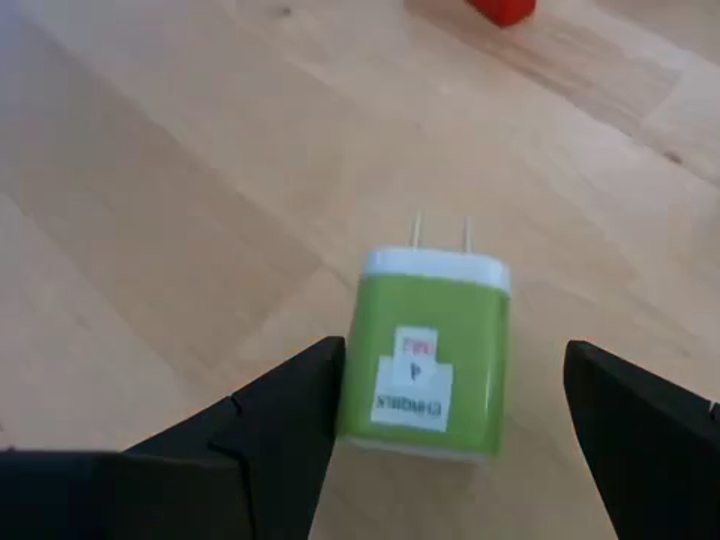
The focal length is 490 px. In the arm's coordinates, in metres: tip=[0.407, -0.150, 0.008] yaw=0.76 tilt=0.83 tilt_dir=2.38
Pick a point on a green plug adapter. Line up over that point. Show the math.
Green plug adapter: at (428, 357)
Where the gripper would land: (452, 359)
Error right in the picture ≈ -0.006 m
Error up in the picture ≈ -0.006 m
Picture right, in the arm's axes = (cos(yaw), sin(yaw)) = (cos(0.76), sin(0.76)) = (0.725, 0.689)
Picture up, in the arm's axes = (-sin(yaw), cos(yaw)) = (-0.689, 0.725)
Move = error right × picture right + error up × picture up = -0.006 × (0.725, 0.689) + (-0.006) × (-0.689, 0.725) = (0.000, -0.008) m
New position = tip + move = (0.407, -0.150) + (0.000, -0.008) = (0.407, -0.158) m
Length of the move = √(0.000² + (-0.008)²) = 0.008 m
Already lined up (within 0.02 m)? 0.008 < 0.02, so yes
